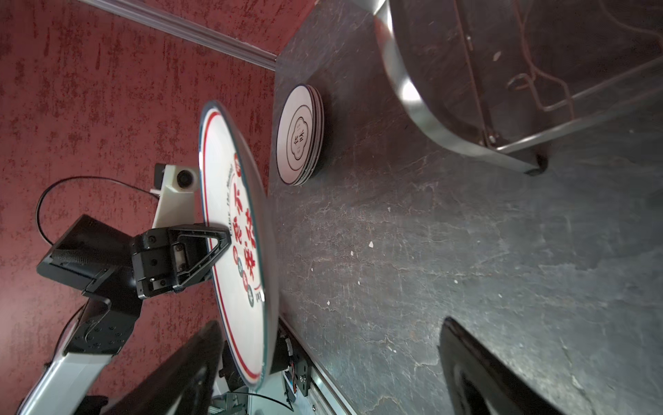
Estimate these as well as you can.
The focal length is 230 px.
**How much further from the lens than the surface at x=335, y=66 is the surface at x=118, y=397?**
18.2 centimetres

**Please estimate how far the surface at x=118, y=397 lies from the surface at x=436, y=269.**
89.3 centimetres

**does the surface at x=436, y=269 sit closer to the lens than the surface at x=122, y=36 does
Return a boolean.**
true

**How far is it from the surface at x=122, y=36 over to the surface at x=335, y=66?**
59.9 centimetres

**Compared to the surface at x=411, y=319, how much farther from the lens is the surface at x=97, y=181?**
31.8 centimetres

